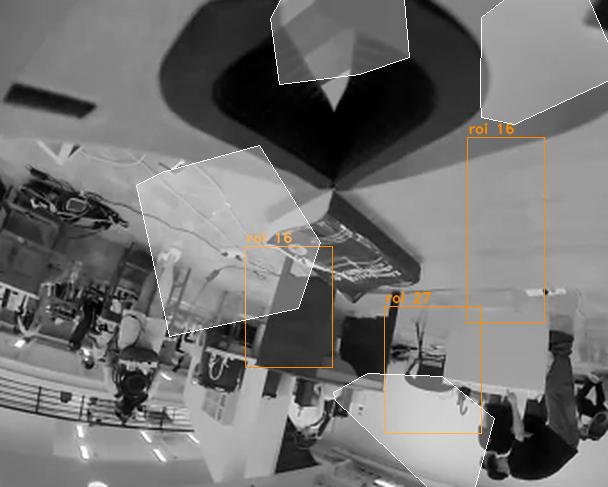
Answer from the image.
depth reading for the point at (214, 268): 9 feet.
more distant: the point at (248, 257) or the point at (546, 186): The point at (248, 257).
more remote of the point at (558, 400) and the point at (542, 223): The point at (558, 400).
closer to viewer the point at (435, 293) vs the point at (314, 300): The point at (314, 300).
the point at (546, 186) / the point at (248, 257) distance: 7 feet.
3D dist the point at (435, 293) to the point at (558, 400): 5 feet.
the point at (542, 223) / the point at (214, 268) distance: 9 feet.
